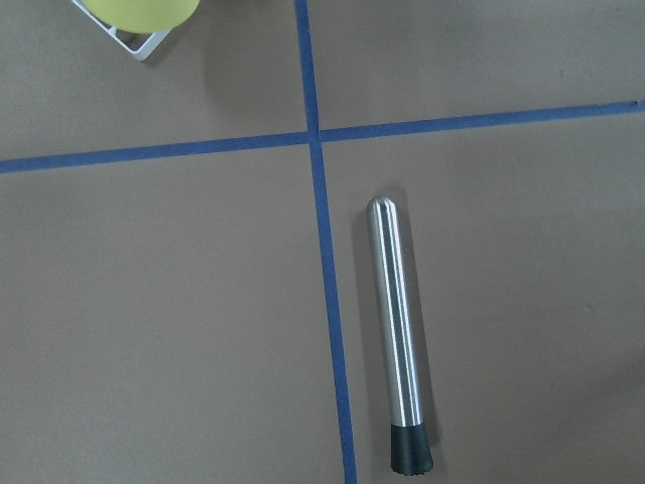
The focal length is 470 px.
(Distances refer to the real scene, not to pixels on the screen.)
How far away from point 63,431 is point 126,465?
55 mm

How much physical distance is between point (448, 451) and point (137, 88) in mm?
379

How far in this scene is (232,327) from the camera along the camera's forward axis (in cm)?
36.9

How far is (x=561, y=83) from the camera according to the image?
381 millimetres

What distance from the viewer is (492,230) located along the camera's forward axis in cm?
37.7

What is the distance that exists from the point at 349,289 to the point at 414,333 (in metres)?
0.062

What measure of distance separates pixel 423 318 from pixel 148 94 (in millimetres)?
280

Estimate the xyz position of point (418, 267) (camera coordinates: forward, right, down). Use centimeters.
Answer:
(37.5, 7.7, 1.8)

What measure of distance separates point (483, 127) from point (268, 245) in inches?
7.75

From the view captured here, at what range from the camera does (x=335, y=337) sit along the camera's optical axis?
1.220ft

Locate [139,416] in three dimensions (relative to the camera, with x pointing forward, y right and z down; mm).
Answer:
(366, -143, 135)

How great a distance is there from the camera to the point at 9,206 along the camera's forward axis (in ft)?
1.193

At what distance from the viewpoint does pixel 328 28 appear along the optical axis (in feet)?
1.227

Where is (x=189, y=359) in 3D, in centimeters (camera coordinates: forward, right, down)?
(36.8, -10.4, 9.0)

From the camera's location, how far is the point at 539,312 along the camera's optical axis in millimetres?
378

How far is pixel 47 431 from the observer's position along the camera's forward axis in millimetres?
363

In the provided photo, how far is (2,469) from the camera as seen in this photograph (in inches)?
14.23

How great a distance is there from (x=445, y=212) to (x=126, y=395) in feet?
0.953
